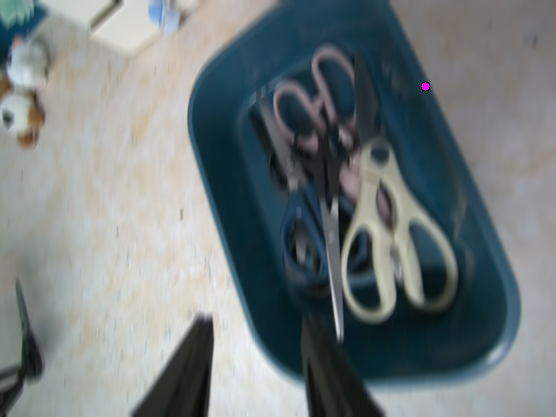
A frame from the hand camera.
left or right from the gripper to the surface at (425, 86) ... Right.
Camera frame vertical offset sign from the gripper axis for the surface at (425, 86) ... Up.
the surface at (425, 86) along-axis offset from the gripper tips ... 9 cm.
